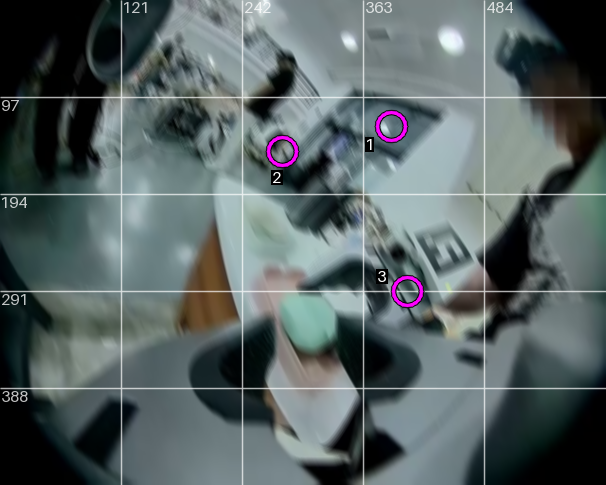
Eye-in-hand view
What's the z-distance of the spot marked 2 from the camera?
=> About 4.09m from the camera.
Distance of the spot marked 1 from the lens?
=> It's 2.81m away.
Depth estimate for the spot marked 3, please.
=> It's roughly 0.13m from the lens.
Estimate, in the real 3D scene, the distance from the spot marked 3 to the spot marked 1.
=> Looks like 4.72m.
